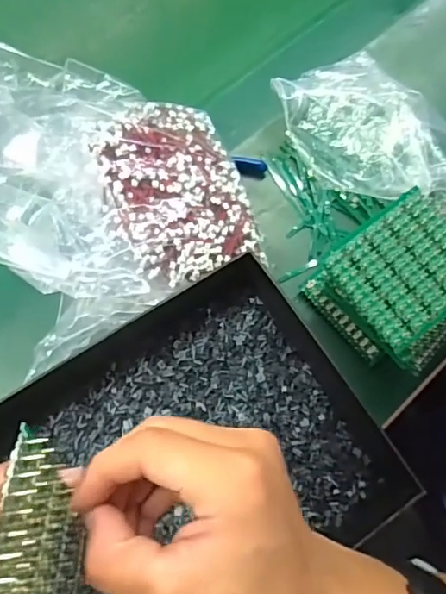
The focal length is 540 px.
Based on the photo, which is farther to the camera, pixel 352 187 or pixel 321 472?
pixel 352 187

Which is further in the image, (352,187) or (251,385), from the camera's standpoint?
(352,187)

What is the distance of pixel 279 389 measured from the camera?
374mm

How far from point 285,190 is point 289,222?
0.031 m

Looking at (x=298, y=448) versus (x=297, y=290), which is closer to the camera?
(x=298, y=448)

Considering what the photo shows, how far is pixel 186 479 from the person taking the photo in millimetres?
209

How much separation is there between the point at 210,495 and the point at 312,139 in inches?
13.34

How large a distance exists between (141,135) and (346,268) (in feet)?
0.565

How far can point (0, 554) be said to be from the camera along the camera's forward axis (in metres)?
0.187

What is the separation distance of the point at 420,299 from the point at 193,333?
0.517ft

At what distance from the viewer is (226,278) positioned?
388mm

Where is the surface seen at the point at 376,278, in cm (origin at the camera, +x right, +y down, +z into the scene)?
(10.5, -1.2, 36.2)

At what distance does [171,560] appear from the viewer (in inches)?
8.34

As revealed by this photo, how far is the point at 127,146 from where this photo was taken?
0.369 m

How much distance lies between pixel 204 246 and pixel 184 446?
185mm

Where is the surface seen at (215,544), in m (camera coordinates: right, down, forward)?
(-0.003, 0.093, 0.207)

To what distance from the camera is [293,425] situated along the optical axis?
0.369m

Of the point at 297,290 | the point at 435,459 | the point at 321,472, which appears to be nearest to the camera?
the point at 321,472

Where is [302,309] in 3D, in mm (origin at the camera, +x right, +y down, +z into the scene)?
(64, 9, 430)

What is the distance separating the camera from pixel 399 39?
0.509 meters

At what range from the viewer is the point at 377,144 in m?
0.449

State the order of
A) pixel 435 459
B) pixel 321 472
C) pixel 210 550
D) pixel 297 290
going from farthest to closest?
pixel 435 459 > pixel 297 290 > pixel 321 472 > pixel 210 550
